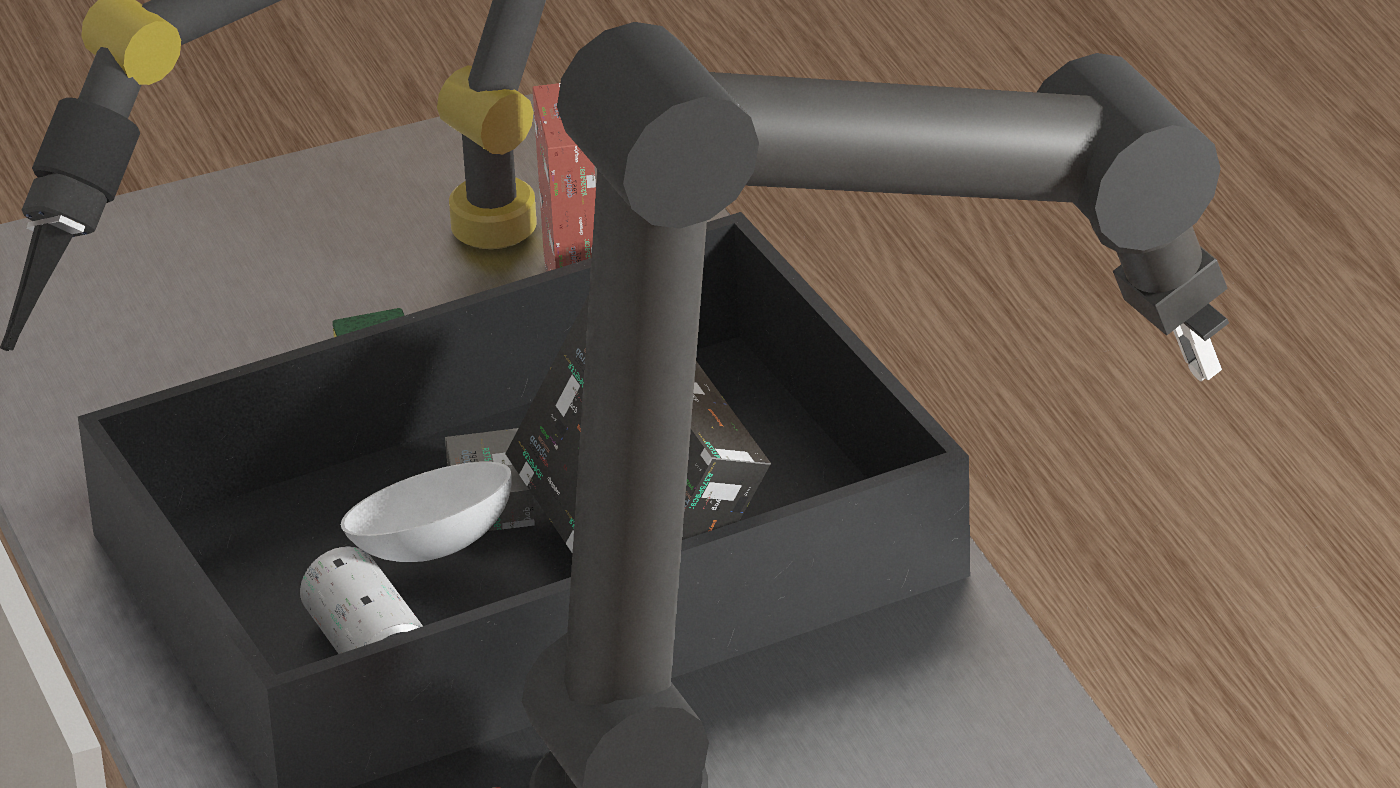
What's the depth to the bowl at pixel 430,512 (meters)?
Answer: 4.18 metres or so.
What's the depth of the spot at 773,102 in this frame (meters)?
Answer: I'd estimate 3.59 metres.
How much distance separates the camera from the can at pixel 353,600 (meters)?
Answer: The can at pixel 353,600 sits about 4.04 metres away.
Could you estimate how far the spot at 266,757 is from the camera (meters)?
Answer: 3.93 metres.
